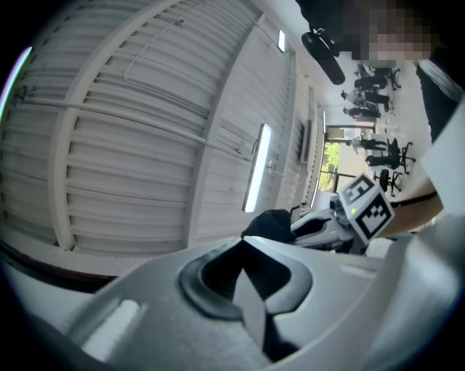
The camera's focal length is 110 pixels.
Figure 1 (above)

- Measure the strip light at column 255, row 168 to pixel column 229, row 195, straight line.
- 1.9 ft.
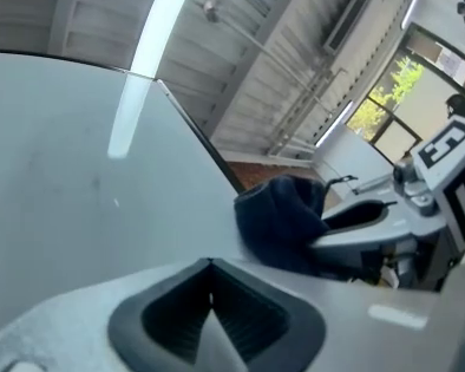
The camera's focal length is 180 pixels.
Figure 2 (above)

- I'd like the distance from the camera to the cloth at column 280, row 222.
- 0.5 ft.
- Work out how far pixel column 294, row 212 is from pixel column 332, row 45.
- 8.7 ft.
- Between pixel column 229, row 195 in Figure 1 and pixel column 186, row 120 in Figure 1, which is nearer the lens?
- Pixel column 186, row 120 in Figure 1.
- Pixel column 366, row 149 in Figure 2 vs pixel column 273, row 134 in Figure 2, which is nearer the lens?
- Pixel column 273, row 134 in Figure 2.
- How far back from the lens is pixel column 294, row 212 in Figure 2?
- 0.5 ft.
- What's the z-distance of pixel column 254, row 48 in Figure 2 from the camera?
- 4.9 ft.
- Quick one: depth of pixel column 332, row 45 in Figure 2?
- 5.7 ft.
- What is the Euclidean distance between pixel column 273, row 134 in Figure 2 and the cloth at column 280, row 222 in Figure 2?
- 9.8 ft.
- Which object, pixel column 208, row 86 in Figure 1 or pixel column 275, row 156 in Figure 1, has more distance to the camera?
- Pixel column 275, row 156 in Figure 1.
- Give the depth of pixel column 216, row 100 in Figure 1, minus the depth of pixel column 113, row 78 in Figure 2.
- 2.5 ft.
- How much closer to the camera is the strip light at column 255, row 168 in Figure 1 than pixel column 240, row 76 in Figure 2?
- 1.5 ft.
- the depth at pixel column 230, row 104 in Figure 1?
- 4.1 ft.
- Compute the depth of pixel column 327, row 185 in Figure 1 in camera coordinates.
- 12.4 ft.
